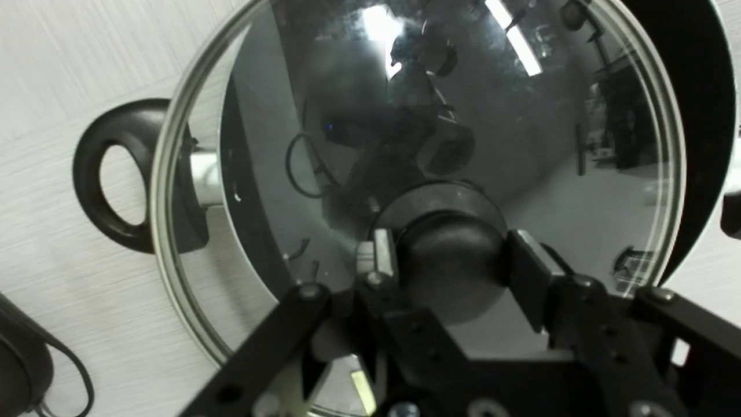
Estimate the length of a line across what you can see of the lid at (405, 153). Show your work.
Actual span ≈ 25.0 cm
Edge pixels: (152, 196), (676, 109)
Apparent span = √((676 − 152)² + (196 − 109)²) = 531 px
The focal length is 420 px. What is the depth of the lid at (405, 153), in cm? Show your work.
Distance from the camera = focal length × actual span / apparent span = 420 × 25.0 / 531 = 19.8 cm
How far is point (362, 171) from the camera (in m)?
0.20
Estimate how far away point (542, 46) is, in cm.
19.4
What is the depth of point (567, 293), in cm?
12.2
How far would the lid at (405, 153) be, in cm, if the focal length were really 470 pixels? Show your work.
Distance from the camera = focal length × actual span / apparent span = 470 × 25.0 / 531 = 22.1 cm
